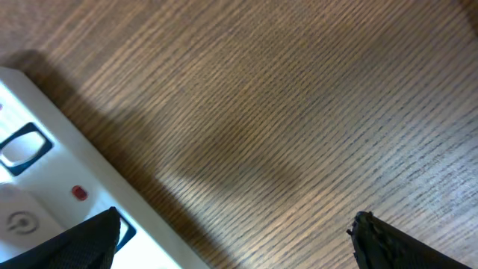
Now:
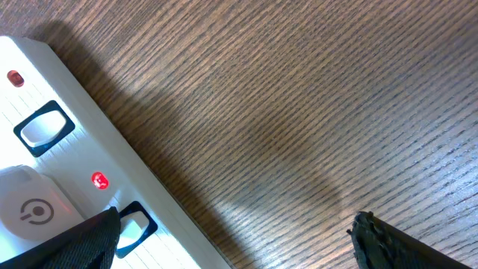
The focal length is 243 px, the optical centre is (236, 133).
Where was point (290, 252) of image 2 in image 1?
[258, 244]
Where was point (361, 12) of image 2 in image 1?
[296, 37]
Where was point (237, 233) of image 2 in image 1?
[210, 232]
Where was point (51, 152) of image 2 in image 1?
[30, 170]
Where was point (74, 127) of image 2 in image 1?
[52, 146]
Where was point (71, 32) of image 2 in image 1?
[45, 60]
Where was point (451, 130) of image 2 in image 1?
[373, 126]
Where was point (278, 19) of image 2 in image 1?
[231, 44]
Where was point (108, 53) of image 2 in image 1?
[82, 78]
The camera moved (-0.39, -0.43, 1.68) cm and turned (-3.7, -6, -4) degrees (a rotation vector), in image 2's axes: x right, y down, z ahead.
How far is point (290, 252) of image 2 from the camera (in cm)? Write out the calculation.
In image 1: (258, 244)
Lens distortion: small
With the camera's turn undone = (258, 244) rotated by (3.7, 6, 4) degrees = (276, 229)
Parallax in y = 229 - 252 = -23 px
Pixels from centre = 229 - 133 = 96 px
Depth = (focal length * move down - pixels from centre * move ahead) / parallax = (243 * (-0.43) - 96 * 1.68) / (-23) = (-104.49 - 161.28) / (-23) = -265.77 / (-23) = 11.6 cm
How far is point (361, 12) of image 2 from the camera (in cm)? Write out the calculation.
In image 1: (296, 37)
Lens distortion: small
With the camera's turn undone = (296, 37) rotated by (3.7, 6, 4) degrees = (334, 20)
Parallax in x = 334 - 361 = -27 px
Pixels from centre = 334 - 236 = 98 px
Depth = (focal length * move right - pixels from centre * move ahead) / parallax = (243 * (-0.39) - 98 * 1.68) / (-27) = (-94.77 - 164.64) / (-27) = -259.41 / (-27) = 9.6 cm
